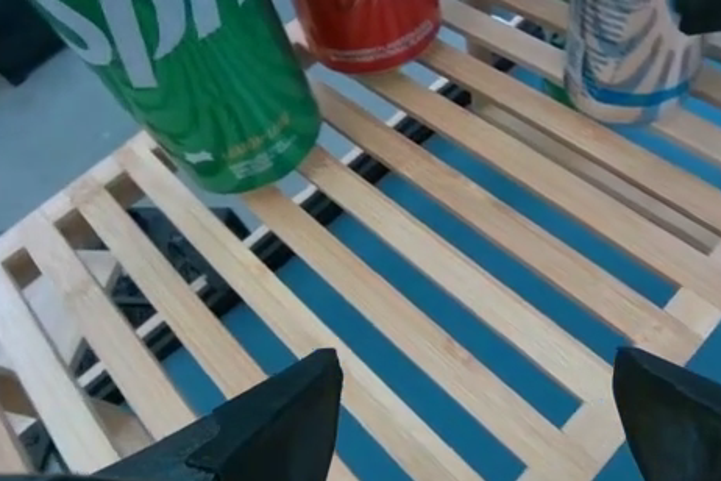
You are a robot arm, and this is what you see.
To slide the red can seen at [369, 36] toward the silver-blue can seen at [632, 67], which way should I push it, right or left, from the camera's view? right
If this photo were rotated 90 degrees counterclockwise, would the red can seen at [369, 36] end up below or above the silver-blue can seen at [632, 67]? below
Is the green Sprite soda can seen at [192, 60] farther from the right or left edge of the photo? right
